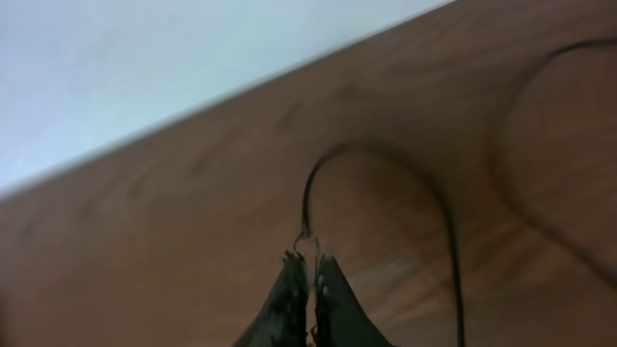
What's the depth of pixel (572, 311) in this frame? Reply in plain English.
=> The camera is 0.252 metres from pixel (572, 311).
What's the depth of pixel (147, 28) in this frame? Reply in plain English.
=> The camera is 0.346 metres from pixel (147, 28).
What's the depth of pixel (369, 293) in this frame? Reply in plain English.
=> The camera is 0.302 metres from pixel (369, 293).
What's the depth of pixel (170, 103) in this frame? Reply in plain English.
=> The camera is 0.442 metres from pixel (170, 103).
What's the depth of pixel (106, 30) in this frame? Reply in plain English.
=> The camera is 0.337 metres from pixel (106, 30).
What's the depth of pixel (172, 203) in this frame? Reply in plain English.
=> The camera is 0.422 metres from pixel (172, 203).
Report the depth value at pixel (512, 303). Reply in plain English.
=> About 0.266 metres from the camera.
